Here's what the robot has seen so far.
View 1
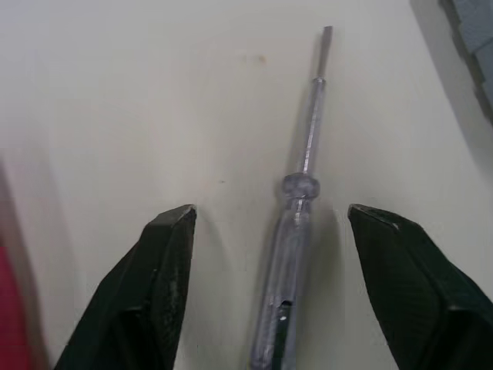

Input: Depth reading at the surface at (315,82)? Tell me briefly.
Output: 11.5 centimetres or so.
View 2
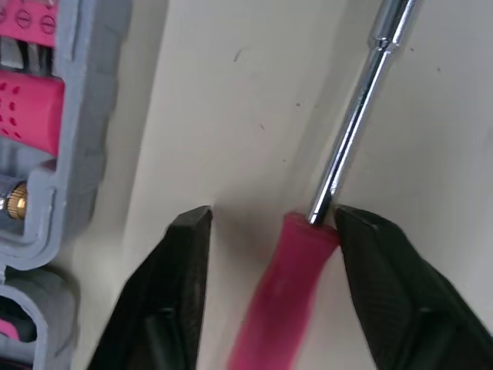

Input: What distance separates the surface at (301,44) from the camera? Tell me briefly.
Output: About 9.1 centimetres from the camera.
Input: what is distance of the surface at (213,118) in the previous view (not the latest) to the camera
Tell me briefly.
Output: Looks like 11.3 centimetres.
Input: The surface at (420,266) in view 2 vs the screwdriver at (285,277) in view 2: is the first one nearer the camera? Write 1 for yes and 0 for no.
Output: 1
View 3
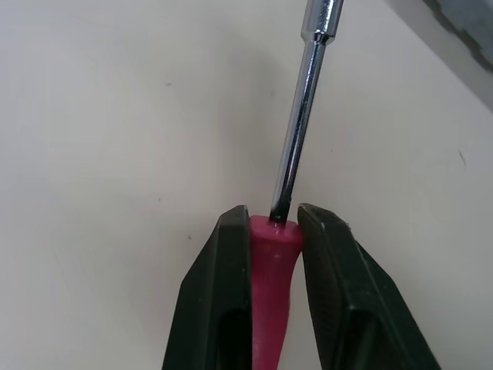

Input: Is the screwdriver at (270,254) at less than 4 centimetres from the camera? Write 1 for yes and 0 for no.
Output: 0
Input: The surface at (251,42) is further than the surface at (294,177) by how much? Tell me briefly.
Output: The surface at (251,42) is 3.3 centimetres farther back.
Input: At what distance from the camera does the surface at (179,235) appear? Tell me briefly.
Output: Maybe 11.7 centimetres.
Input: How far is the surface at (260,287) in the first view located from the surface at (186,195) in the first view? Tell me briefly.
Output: Just about 4.1 centimetres.
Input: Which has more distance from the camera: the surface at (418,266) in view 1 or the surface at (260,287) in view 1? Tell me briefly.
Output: The surface at (260,287) in view 1.
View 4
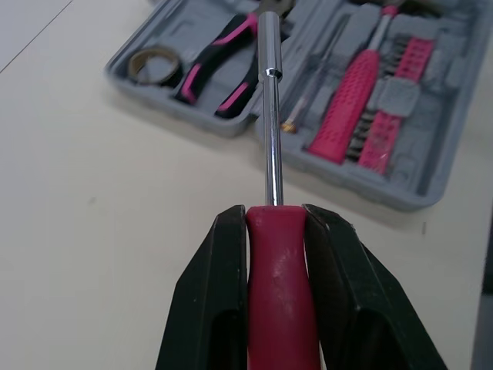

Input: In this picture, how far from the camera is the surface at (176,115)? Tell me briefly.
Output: Looks like 21.6 centimetres.
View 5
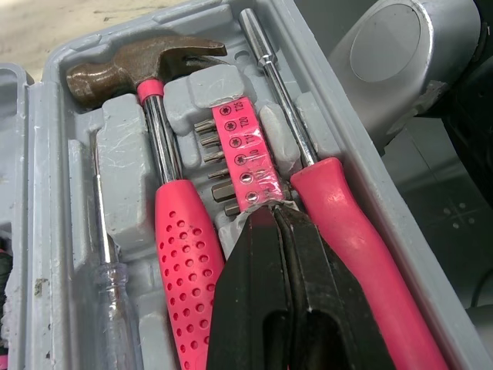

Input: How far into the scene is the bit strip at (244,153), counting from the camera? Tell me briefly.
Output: 11.4 centimetres or so.
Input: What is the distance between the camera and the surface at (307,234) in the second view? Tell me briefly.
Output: That's 9.5 centimetres.
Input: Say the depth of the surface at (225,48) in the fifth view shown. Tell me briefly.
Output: Roughly 13.6 centimetres.
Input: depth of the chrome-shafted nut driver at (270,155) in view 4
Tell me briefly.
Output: That's 10.5 centimetres.
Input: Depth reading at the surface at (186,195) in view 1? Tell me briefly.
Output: It's 10.8 centimetres away.
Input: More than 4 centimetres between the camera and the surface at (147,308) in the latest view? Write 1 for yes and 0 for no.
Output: 1
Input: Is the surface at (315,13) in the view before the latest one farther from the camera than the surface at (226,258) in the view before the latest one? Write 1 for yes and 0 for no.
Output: 1
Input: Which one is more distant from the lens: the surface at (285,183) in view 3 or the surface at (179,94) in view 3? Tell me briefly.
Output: Probably the surface at (179,94) in view 3.
